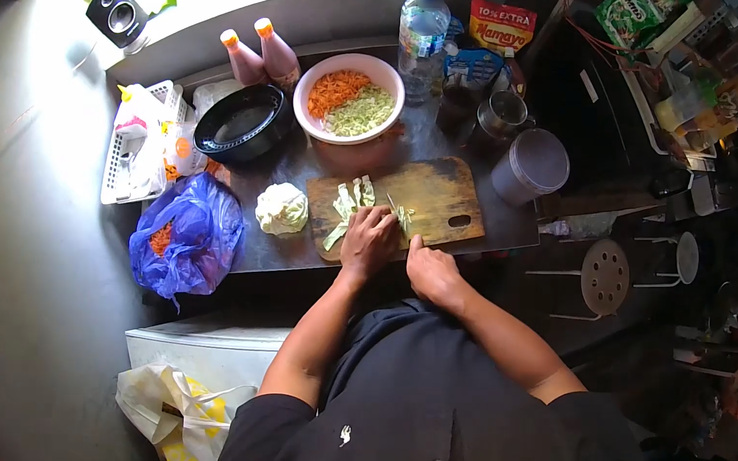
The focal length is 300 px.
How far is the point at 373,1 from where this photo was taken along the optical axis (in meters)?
0.50

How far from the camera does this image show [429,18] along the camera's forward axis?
45.0 cm

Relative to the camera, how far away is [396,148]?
626 mm

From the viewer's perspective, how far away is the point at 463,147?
0.63 m

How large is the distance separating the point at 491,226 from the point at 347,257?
31.6 centimetres

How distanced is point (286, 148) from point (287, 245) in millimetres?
223

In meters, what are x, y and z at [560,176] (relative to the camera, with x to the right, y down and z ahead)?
(0.360, -0.101, 0.470)

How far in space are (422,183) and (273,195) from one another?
30.3 cm

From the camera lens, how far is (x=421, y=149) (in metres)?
0.62

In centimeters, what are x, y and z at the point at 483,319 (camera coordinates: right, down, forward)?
(16.5, 12.9, 39.6)

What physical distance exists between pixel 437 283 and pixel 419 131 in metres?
0.36

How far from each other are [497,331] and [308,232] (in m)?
0.41

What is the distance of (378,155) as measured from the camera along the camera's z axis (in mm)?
621

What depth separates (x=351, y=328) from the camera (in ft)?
1.66

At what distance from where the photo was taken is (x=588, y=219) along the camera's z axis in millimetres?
923

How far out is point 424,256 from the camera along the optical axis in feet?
1.67

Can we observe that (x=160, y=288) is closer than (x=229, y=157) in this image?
Yes

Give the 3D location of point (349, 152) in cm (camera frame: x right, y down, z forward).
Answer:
(-4.2, -16.6, 62.3)

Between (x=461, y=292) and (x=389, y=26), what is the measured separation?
564 mm
